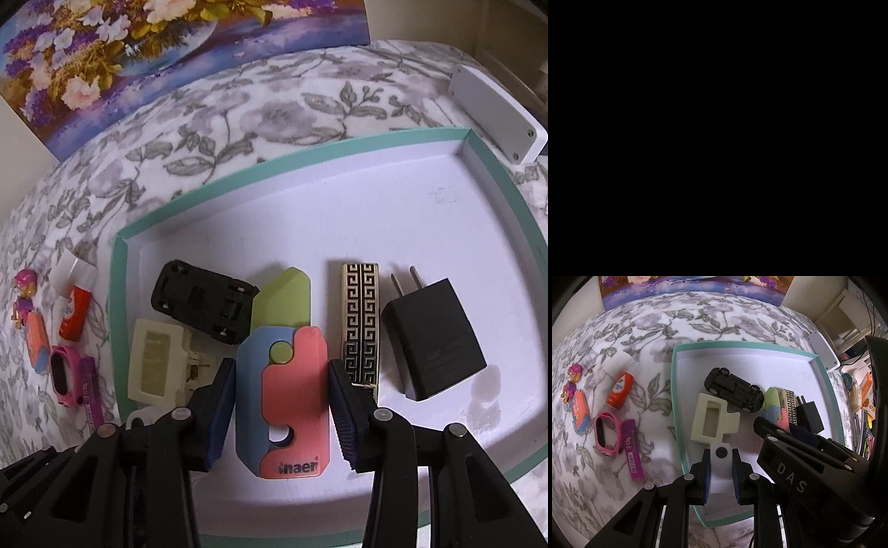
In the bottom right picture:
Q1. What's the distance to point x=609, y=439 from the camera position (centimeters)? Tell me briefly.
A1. It's about 13.2 cm away.

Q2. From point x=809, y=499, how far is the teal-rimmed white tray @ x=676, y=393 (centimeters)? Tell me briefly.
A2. Looks like 15.0 cm.

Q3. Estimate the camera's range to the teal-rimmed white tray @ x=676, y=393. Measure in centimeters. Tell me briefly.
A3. Depth: 14.0 cm.

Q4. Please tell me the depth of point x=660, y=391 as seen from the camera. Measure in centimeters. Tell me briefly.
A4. Roughly 15.7 cm.

